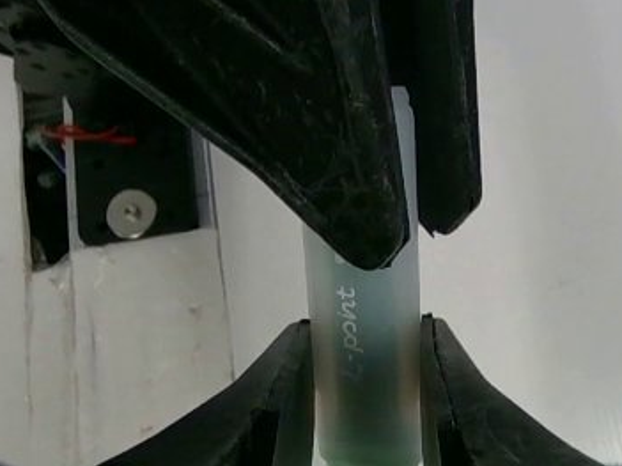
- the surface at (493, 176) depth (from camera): 39.9 centimetres.
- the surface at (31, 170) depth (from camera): 44.5 centimetres.
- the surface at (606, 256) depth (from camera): 37.7 centimetres.
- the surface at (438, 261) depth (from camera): 39.2 centimetres.
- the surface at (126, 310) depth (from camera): 41.0 centimetres.
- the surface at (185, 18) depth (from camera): 13.0 centimetres.
